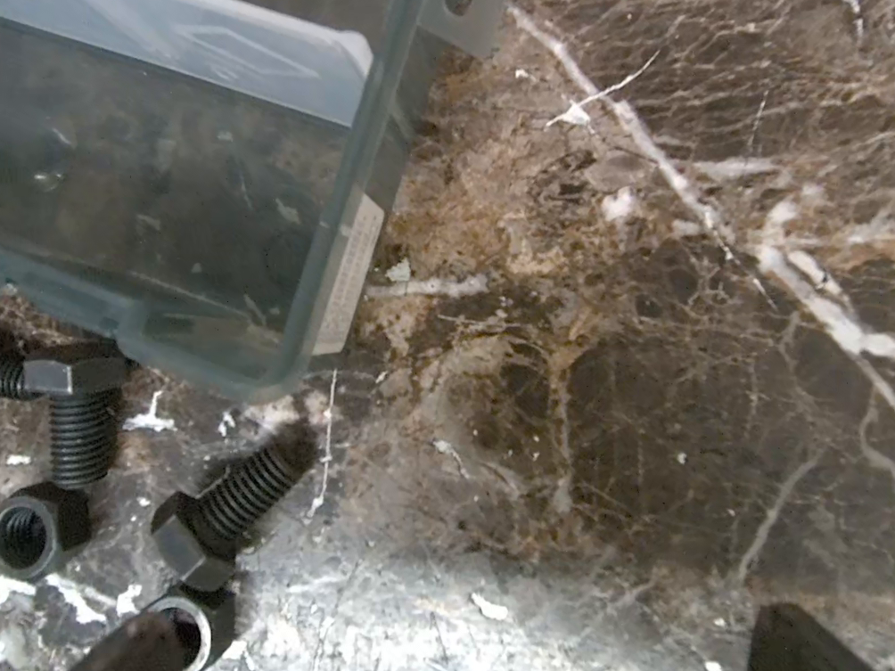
Cutting the photo along a vertical line between the black nut at (38, 520) and the small nut at (197, 625), which half, left or right, would the black nut at (38, 520) end up in?
left
Do you agree or disagree: the gripper isn't to the right of the black nut at (38, 520) in the wrist camera image.
disagree
